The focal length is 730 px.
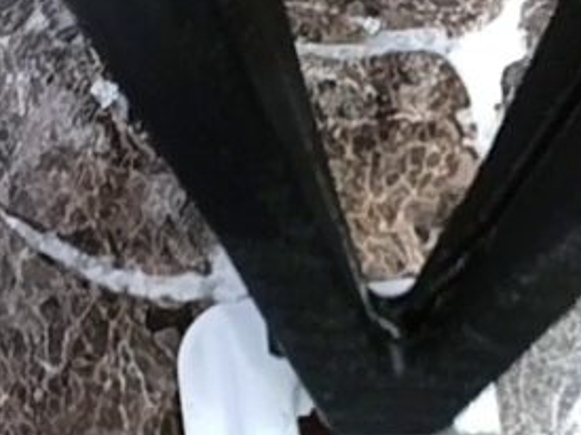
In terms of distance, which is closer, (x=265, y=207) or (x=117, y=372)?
(x=265, y=207)

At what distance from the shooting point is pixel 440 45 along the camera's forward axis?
5.49 inches

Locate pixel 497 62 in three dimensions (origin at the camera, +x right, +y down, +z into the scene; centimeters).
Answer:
(4.1, -3.1, 13.8)

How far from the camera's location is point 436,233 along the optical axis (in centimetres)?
12.9

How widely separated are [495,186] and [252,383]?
5.1cm

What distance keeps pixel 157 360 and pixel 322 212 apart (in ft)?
0.236

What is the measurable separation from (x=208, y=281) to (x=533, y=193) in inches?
2.95

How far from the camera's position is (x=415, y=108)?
0.136m

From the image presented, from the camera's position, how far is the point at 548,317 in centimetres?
7.0

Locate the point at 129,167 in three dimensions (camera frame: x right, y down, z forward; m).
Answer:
(-0.031, -0.009, 0.136)

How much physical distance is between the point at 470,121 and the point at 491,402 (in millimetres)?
55

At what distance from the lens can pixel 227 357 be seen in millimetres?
109

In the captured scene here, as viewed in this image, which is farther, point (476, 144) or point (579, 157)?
point (476, 144)

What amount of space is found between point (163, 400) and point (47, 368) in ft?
0.075

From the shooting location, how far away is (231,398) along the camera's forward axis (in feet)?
0.350

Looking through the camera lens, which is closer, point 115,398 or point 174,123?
point 174,123

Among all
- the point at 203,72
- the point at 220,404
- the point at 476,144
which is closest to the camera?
the point at 203,72

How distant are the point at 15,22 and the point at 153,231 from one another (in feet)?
0.190

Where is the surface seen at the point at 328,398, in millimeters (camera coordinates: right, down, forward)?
(4, 21, 83)

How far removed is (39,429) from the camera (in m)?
0.124

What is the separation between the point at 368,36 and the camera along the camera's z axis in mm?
141

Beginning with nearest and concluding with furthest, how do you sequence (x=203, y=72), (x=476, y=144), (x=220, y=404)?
(x=203, y=72), (x=220, y=404), (x=476, y=144)

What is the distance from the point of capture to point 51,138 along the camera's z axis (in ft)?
0.454
